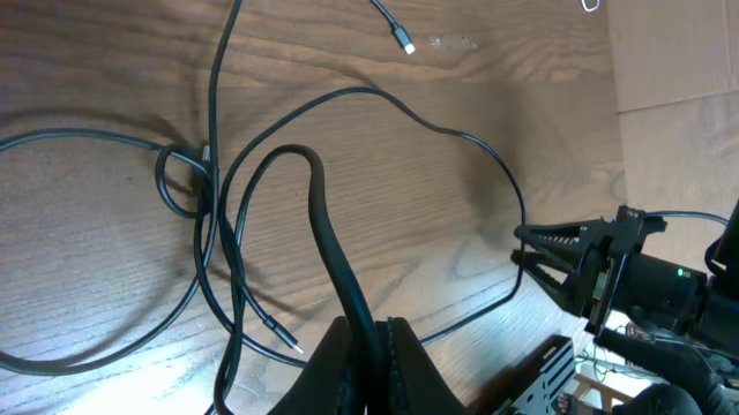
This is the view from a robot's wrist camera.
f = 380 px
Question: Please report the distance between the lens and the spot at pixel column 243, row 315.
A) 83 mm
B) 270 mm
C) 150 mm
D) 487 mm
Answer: B) 270 mm

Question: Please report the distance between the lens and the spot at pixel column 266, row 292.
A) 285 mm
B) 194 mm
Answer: A) 285 mm

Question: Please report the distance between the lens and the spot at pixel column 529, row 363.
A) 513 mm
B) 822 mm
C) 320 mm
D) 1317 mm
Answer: A) 513 mm

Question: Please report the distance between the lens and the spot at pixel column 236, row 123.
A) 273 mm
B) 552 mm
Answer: A) 273 mm

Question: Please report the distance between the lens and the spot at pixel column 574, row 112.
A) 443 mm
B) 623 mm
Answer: B) 623 mm

